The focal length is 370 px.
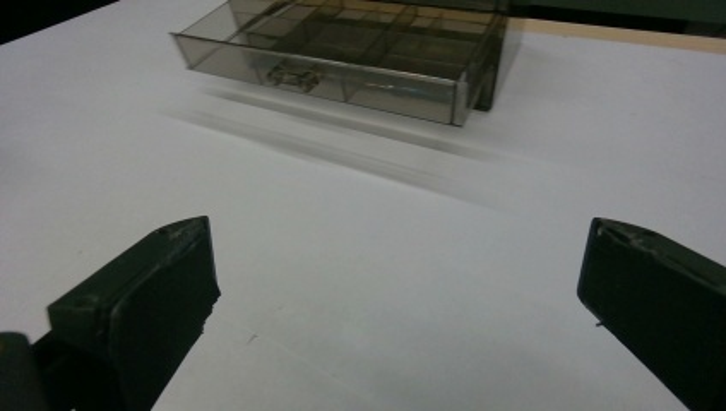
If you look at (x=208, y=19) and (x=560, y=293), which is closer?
(x=560, y=293)

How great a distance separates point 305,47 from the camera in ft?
0.99

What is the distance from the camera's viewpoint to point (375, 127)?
0.28m

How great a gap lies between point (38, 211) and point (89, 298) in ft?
0.82

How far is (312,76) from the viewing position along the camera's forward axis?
237mm

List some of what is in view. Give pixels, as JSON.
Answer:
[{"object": "open drawer", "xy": [343, 55]}]

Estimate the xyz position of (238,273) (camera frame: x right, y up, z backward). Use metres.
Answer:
(-0.064, -0.035, -0.195)

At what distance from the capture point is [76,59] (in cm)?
41.0

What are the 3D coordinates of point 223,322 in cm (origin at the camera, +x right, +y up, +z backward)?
(-6.5, -5.5, -17.5)

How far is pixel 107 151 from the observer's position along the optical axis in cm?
28.1

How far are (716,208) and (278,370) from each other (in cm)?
24.1

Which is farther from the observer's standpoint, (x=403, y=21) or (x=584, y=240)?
(x=403, y=21)

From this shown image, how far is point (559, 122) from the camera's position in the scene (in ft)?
0.87

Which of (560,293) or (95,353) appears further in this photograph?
(560,293)

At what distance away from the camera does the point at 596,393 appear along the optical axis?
0.467ft

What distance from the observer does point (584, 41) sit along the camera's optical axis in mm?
349

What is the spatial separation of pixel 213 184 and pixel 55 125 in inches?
7.22

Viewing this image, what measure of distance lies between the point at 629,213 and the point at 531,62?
0.603 ft
